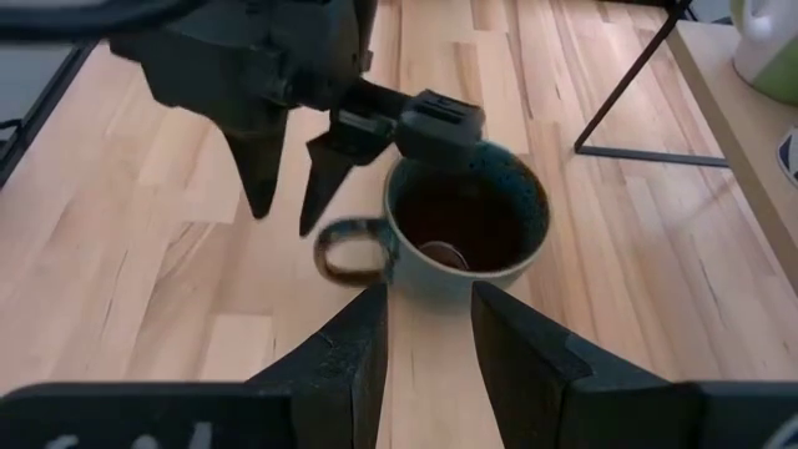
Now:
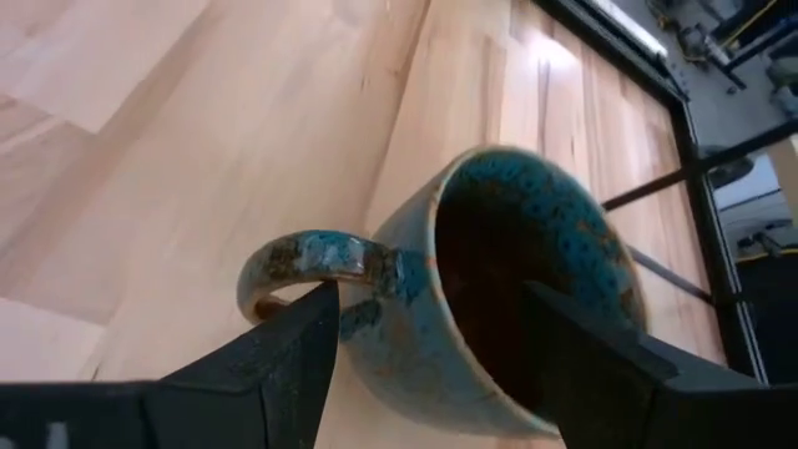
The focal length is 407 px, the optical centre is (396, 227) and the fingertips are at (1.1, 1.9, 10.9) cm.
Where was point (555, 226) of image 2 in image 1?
[488, 173]
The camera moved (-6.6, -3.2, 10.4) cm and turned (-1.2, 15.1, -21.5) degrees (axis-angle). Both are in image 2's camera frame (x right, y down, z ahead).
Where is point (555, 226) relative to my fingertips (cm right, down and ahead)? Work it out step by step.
Same point in image 1: (488, 173)
Lens distortion: small
Corrected for the turn = (488, 173) rotated by (1.2, -15.1, 21.5) degrees = (396, 183)
Shift in x = 396 − 555 = -159 px
Pixels from centre = 396 − 396 = 0 px
Depth = (focal length × move right − pixels from centre × move ahead) / shift = (407 × (-6.6) − 0 × 10.4) / (-159) = (-2686.2 − 0) / (-159) = -2686.2 / (-159) = 16.9 cm
Right of the camera = (x − centre x) × depth / focal length = (555 − 396) × 16.9 / 407 = 6.6 cm
Down from the camera = (y − centre y) × depth / focal length = (226 − 227) × 16.9 / 407 = 0.0 cm
Offset = (right, down, depth) − fingertips = (6.6, 0.0, 16.9) − (1.1, 1.9, 10.9) = (5.5, -1.9, 6.0) cm
Between the fingers? no
